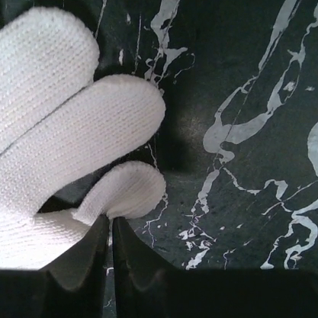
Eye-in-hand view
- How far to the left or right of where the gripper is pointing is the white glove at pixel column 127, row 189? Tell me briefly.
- Should be 0.7 cm to the right.
